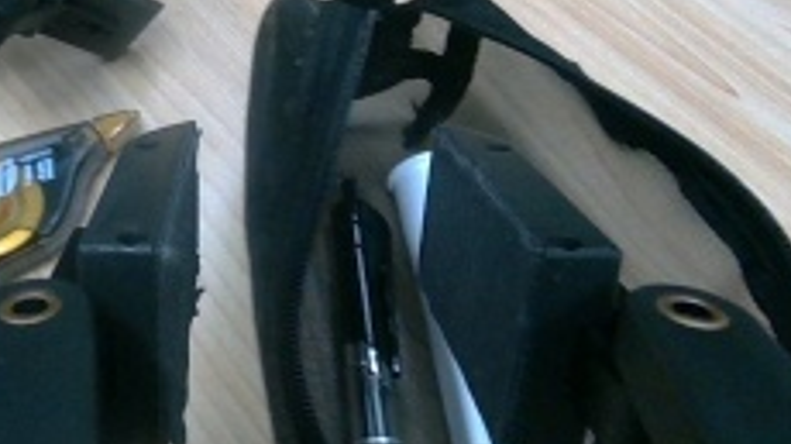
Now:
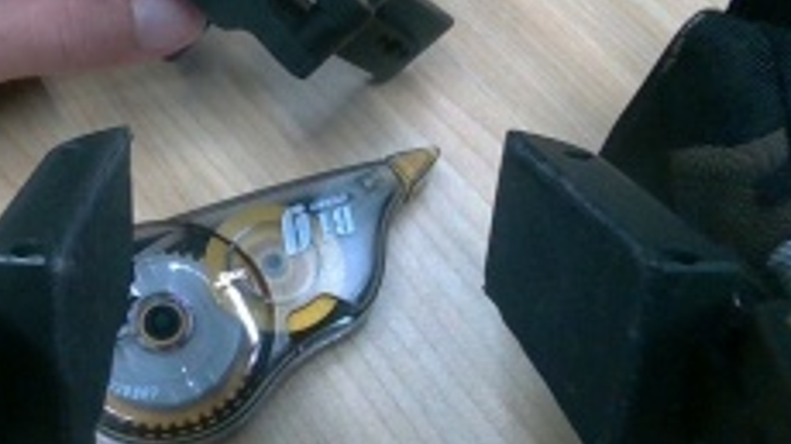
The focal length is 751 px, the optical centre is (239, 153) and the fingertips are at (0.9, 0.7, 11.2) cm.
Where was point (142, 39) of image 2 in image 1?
out of view
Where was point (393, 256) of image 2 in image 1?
[85, 194]
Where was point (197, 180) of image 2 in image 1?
out of view
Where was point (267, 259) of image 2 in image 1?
out of view
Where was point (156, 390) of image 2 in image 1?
out of view
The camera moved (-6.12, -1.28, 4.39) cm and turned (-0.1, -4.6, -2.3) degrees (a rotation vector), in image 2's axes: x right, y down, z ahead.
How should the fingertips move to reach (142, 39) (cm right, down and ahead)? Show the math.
Same point in image 1: out of view, so can't triangulate
Estimated depth ≈ 17.0 cm
Right of the camera = (x - centre x) * depth / focal length = (142 - 239) * 17.0 / 751 = -2.2 cm
Down from the camera = (y - centre y) * depth / focal length = (39 - 153) * 17.0 / 751 = -2.6 cm
Offset = (right, down, depth) - fingertips = (-2.2, -2.6, 17.0) - (0.9, 0.7, 11.2) = (-3.1, -3.3, 5.8) cm
If I closed now, would that point be between the fingertips? no
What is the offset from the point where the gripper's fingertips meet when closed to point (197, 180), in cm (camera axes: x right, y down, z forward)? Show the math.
Same point in image 1: out of view, so can't triangulate
Estimated depth ≈ 19.2 cm
Right of the camera = (x - centre x) * depth / focal length = (197 - 239) * 19.2 / 751 = -1.1 cm
Down from the camera = (y - centre y) * depth / focal length = (180 - 153) * 19.2 / 751 = 0.7 cm
Offset = (right, down, depth) - fingertips = (-1.1, 0.7, 19.2) - (0.9, 0.7, 11.2) = (-2.0, 0.0, 8.0) cm
If I closed now, would that point be between the fingertips? no
